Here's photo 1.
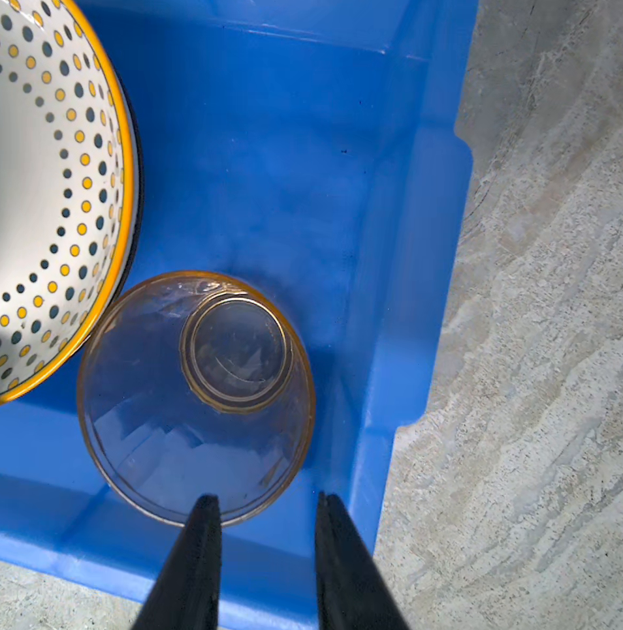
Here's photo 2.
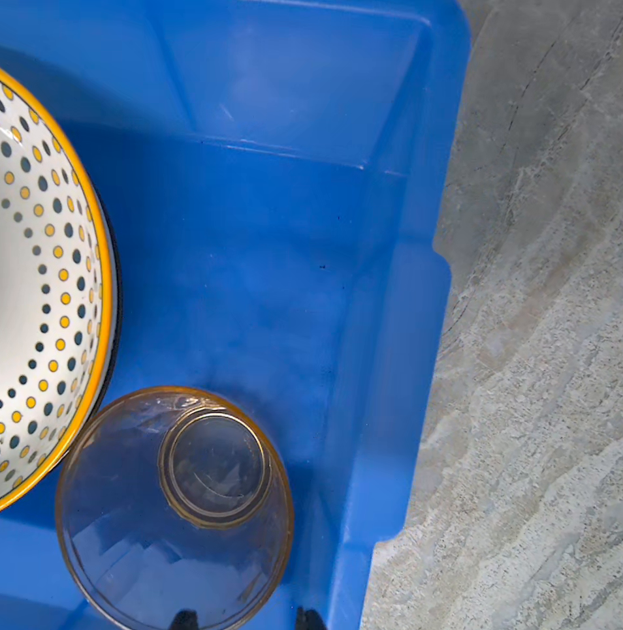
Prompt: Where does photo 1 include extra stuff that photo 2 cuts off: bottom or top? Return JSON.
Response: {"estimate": "bottom"}

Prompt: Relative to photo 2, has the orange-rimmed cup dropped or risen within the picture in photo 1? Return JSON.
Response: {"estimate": "risen"}

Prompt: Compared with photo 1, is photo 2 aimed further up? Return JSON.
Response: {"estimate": "yes"}

